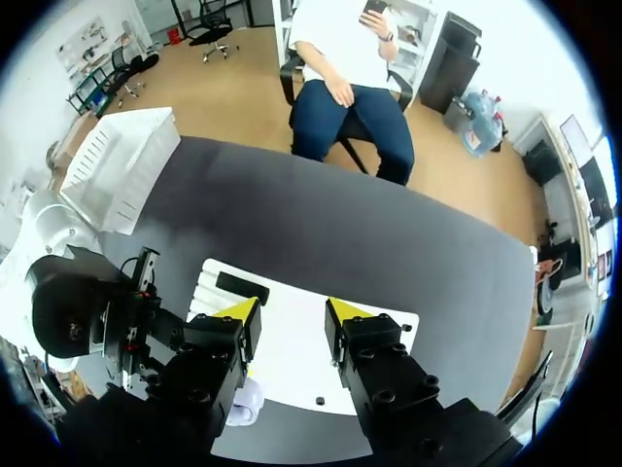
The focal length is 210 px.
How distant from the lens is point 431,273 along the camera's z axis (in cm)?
24.7

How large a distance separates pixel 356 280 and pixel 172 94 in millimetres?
2474

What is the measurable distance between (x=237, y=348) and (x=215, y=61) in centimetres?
285.7

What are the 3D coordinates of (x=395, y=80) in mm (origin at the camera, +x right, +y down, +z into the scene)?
(460, -709, 728)

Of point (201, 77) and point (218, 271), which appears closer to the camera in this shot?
point (218, 271)

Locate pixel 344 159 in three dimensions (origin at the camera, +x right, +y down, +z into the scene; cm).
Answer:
(27.2, -41.3, 118.8)

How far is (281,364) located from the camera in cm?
21.1

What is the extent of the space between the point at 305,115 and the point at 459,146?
1457 mm

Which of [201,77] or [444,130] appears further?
[201,77]

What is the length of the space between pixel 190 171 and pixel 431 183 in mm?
1350

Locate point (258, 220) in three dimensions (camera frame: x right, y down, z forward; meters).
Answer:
(-0.057, -0.009, 0.279)

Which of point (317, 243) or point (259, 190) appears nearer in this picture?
point (317, 243)

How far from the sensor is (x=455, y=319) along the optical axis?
22.1 centimetres

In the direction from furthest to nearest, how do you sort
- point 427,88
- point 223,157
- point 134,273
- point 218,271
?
point 427,88 > point 223,157 > point 218,271 > point 134,273

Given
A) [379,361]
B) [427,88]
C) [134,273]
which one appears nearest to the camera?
[379,361]

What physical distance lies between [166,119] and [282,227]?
0.927 ft

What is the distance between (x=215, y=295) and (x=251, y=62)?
240.3cm

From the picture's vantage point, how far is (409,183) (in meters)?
1.13

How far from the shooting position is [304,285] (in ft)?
0.82

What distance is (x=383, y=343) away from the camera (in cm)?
7.2

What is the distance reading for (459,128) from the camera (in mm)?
1229

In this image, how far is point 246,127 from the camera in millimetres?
1322

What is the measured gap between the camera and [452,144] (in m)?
1.25
